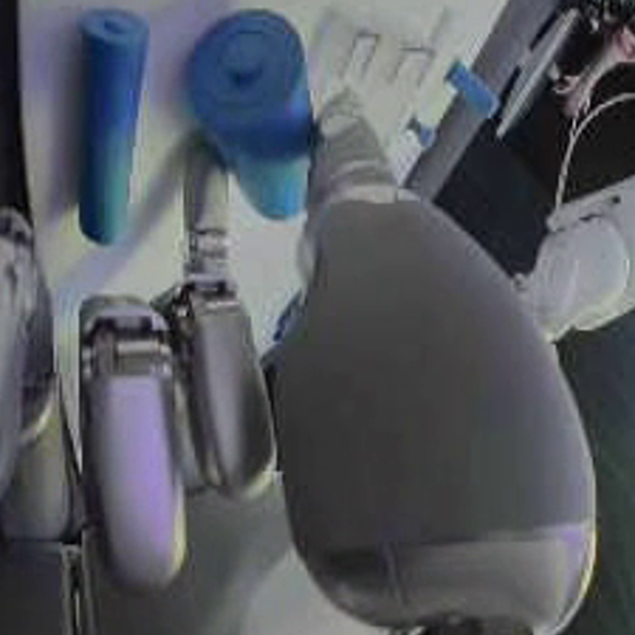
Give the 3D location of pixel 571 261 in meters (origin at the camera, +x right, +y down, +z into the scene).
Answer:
(0.262, -0.039, 0.344)

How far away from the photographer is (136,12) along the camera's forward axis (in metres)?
0.069

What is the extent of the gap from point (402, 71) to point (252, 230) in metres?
0.097

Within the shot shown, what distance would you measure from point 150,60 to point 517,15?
0.459m

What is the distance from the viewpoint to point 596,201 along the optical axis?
35.4 cm

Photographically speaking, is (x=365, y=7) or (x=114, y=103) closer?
(x=114, y=103)

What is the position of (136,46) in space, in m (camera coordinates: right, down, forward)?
(-0.035, -0.042, 0.060)

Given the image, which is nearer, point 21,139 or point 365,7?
point 21,139

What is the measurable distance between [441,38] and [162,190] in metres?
0.192

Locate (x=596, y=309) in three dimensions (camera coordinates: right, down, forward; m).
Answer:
(0.291, 0.001, 0.341)

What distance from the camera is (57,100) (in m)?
0.068

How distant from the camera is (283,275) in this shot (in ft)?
0.931

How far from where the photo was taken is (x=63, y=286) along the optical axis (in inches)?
4.30

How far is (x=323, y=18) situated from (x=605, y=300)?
1.222ft

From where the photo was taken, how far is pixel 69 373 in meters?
0.140

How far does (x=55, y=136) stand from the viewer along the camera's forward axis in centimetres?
7.3

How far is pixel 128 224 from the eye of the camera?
117 millimetres

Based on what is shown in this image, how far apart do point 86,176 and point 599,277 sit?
428 millimetres

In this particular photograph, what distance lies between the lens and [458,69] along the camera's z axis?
0.247m

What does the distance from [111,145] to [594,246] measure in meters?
0.423

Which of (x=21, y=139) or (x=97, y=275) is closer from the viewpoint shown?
(x=21, y=139)
